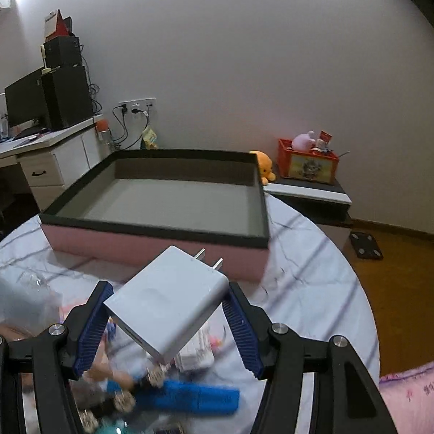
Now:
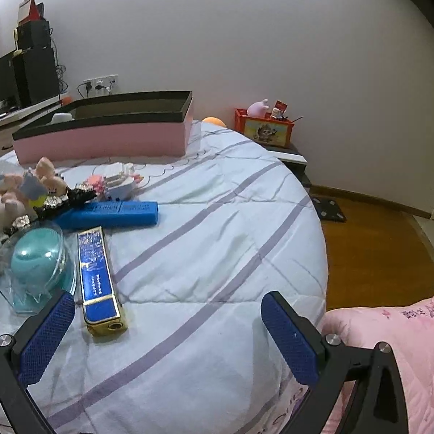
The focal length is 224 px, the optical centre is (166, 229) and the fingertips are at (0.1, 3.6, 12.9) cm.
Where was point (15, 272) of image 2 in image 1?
out of view
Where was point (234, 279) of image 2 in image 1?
out of view
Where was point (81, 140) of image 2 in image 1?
[132, 250]
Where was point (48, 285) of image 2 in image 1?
out of view
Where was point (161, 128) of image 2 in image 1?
[241, 255]
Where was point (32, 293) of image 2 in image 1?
out of view
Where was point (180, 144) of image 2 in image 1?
[259, 271]
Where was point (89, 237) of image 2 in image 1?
out of view
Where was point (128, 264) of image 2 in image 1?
out of view
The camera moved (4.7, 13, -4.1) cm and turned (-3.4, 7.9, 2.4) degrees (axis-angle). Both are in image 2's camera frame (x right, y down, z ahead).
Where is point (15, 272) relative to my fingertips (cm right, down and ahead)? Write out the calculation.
Match in image 1: out of view, so can't triangulate
Depth by eye ≈ 11.6 cm
Right of the camera ≈ -9.6 cm
Down from the camera ≈ 2.7 cm
Offset = (right, down, depth) − fingertips = (-9.6, 2.7, 11.6) − (0.1, 3.6, 12.9) = (-9.7, -0.9, -1.3) cm
Would the fingertips close on that exact spot? no
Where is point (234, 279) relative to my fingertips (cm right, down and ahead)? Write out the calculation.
Match in image 1: out of view, so can't triangulate
Depth by eye ≈ 13.1 cm
Right of the camera ≈ 4.2 cm
Down from the camera ≈ 3.0 cm
Offset = (right, down, depth) − fingertips = (4.2, 3.0, 13.1) − (0.1, 3.6, 12.9) = (4.1, -0.6, 0.2) cm
Would the fingertips close on that exact spot? maybe
